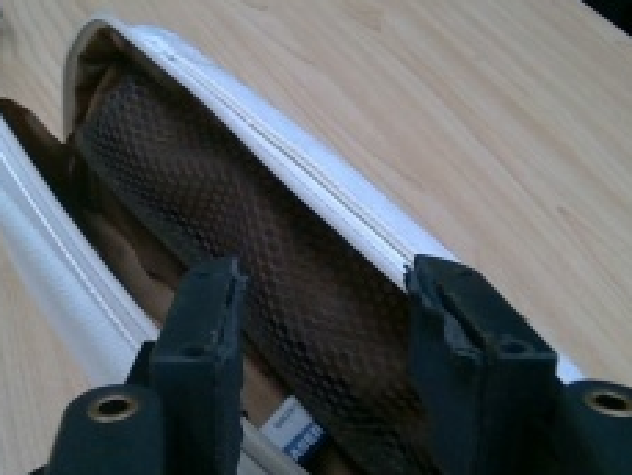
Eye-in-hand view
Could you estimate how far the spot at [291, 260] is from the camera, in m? 0.178 m.
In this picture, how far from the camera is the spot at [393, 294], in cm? 16.4 cm.
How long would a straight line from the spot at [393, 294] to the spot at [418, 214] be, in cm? 14.4 cm.
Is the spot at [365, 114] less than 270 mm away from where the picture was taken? No.
